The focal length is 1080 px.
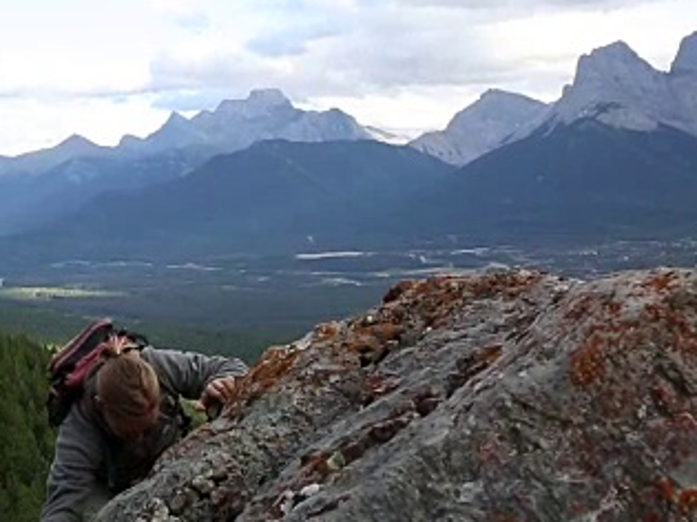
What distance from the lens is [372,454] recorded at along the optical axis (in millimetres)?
5804

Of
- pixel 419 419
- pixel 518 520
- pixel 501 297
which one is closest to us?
pixel 518 520

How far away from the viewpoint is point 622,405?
5.34 m

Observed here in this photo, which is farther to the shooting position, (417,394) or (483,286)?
(483,286)

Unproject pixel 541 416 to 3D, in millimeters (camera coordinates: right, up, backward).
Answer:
(907, -743, -5322)

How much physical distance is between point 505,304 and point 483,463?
226 cm

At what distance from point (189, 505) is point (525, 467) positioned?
242 centimetres

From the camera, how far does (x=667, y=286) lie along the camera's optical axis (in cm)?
583

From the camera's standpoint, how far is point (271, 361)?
314 inches

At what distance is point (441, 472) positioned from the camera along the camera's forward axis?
5247 mm

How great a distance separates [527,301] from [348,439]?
67.4 inches

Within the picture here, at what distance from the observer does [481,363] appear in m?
6.46

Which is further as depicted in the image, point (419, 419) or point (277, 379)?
point (277, 379)

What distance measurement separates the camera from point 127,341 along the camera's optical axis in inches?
324

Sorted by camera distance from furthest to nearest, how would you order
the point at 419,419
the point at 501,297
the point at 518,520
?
the point at 501,297 → the point at 419,419 → the point at 518,520

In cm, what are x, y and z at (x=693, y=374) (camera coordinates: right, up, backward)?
(165, -55, -548)

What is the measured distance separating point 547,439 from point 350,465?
1.12m

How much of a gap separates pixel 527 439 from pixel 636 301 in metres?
1.01

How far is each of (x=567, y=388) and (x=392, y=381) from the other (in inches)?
69.9

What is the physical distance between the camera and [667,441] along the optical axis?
526 centimetres

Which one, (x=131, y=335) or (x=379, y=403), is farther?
(x=131, y=335)

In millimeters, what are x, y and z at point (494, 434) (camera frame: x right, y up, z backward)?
(685, -827, -5289)

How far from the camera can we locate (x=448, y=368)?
6.67 m
